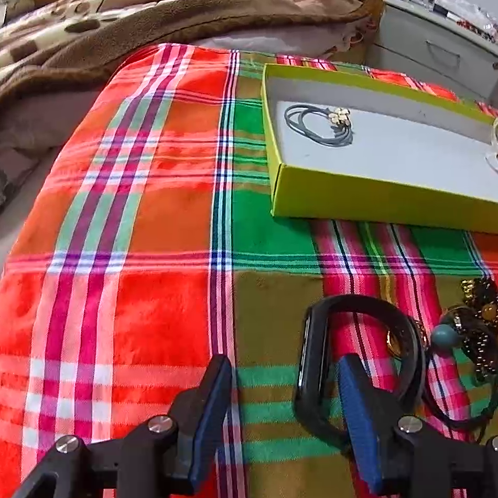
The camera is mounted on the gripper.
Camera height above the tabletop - 5.0 in.
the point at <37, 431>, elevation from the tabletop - 0.0 in.
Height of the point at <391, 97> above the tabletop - 0.7 in.
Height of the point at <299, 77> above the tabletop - 0.8 in.
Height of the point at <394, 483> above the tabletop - 2.0 in.
